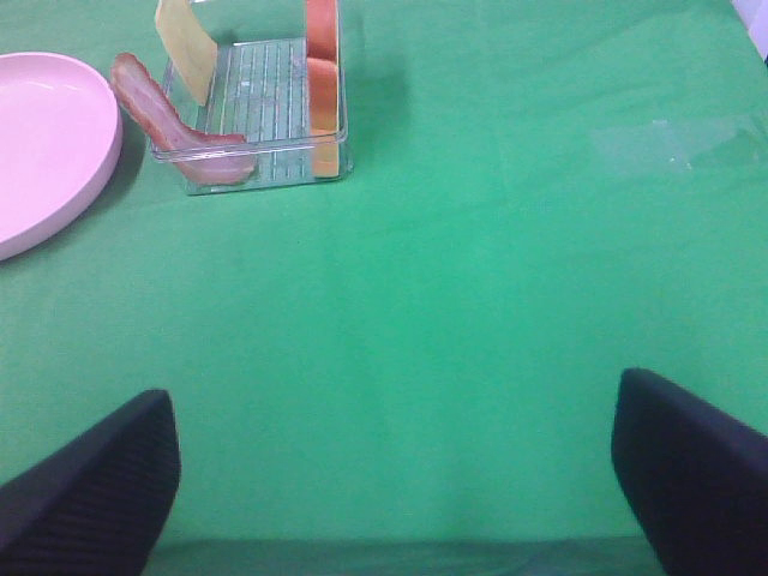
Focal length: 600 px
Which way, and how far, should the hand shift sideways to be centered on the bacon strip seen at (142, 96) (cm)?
Roughly 14.9 cm left for the bacon strip seen at (142, 96).
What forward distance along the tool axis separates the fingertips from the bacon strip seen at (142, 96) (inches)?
Looks like 12.0 in.
